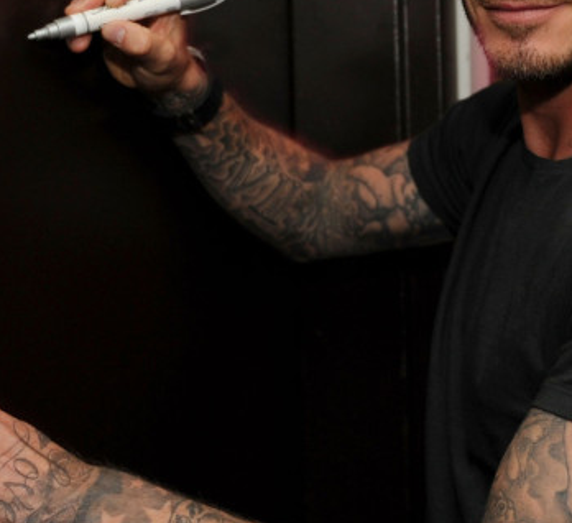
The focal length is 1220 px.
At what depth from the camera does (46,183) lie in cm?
103

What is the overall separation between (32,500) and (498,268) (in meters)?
0.47

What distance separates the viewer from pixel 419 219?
137 cm

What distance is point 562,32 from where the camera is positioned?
3.40ft

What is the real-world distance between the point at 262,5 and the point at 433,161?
0.92 ft

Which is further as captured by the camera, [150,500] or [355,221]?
[355,221]

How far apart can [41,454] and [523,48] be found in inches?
20.9

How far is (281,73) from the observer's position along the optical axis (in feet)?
4.85

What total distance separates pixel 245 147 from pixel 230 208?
0.07 meters

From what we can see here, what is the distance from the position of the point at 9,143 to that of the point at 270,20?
0.54 m

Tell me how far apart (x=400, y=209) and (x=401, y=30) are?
0.24 metres

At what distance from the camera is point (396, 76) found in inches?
58.1

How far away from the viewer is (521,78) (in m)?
1.06

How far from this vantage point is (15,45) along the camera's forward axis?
980 mm

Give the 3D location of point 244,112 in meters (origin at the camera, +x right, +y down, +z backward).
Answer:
(-0.05, -0.17, -1.35)

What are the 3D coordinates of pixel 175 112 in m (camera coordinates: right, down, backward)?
(-0.11, -0.15, -1.21)

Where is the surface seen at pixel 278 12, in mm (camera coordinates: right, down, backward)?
(-9, -301, -1462)

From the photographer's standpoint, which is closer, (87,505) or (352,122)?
(87,505)

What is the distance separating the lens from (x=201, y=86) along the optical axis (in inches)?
47.8

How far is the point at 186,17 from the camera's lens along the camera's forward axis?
4.12 feet
